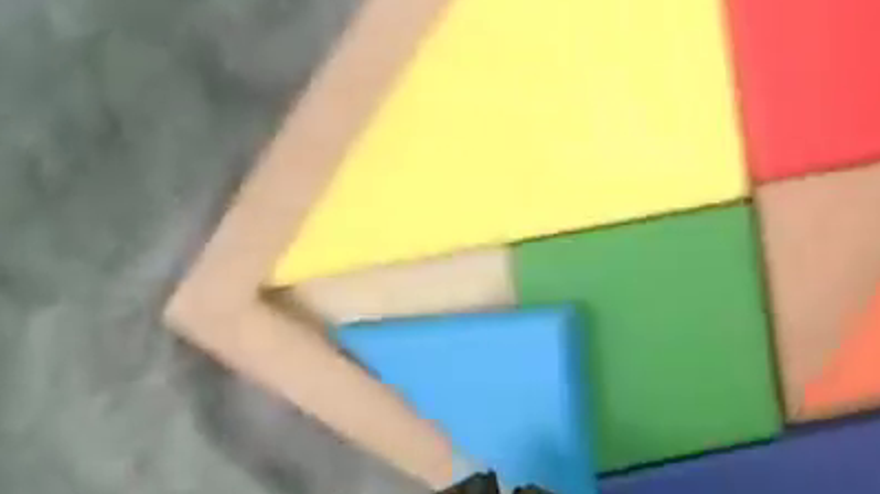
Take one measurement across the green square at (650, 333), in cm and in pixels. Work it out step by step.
Actual size: about 3.7 cm
Edges: (629, 223), (674, 457)
Size in the image = sqrt((674 - 629)^2 + (457 - 223)^2) = 238 px
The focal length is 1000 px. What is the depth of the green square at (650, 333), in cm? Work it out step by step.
Depth = focal length * actual size / size in the image = 1000 * 3.7 / 238 = 15.5 cm
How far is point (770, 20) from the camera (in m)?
0.15
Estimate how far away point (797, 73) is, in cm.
15.2
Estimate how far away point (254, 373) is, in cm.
15.0
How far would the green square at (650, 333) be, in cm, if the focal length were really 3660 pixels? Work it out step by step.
Depth = focal length * actual size / size in the image = 3660 * 3.7 / 238 = 56.9 cm
